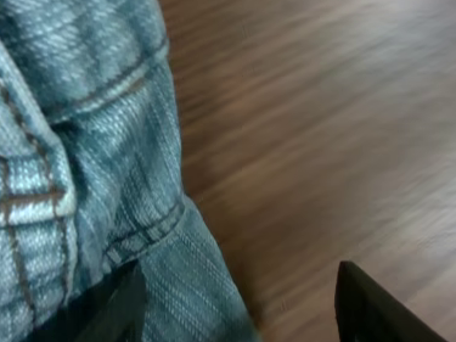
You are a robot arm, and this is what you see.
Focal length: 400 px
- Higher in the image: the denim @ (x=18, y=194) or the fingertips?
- the denim @ (x=18, y=194)
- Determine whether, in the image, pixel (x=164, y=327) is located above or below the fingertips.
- below
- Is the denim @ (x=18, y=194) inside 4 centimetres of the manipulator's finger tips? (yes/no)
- no
